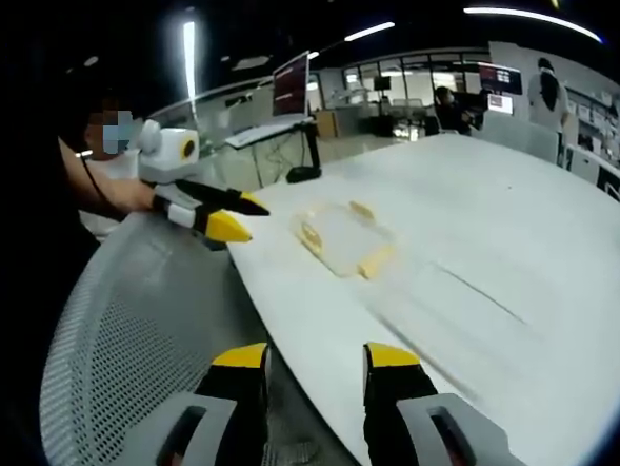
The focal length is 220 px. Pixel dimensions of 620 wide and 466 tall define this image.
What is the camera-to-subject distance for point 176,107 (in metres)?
4.063

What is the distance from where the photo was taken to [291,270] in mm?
300

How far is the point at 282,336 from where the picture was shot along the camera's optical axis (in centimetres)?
21.3

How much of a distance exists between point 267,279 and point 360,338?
5.87 inches

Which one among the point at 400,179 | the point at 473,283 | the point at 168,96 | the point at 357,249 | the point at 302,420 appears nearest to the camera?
the point at 302,420

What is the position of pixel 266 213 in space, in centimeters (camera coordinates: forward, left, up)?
(30.2, 5.9, 2.7)

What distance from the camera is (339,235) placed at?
34.6cm

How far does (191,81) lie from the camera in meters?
3.638

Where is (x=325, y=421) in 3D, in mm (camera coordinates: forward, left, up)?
(133, -12, -152)

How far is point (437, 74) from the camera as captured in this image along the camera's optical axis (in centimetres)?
353.9

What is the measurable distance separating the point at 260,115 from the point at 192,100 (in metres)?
1.795

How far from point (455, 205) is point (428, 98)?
5369 mm

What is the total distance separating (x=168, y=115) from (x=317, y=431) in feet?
20.006

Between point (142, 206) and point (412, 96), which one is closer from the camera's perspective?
point (142, 206)

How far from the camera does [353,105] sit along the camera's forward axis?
4.391 m

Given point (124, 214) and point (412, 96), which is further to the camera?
point (412, 96)

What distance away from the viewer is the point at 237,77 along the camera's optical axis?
4163 millimetres

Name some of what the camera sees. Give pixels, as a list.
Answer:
- mesh chair (132, 338)
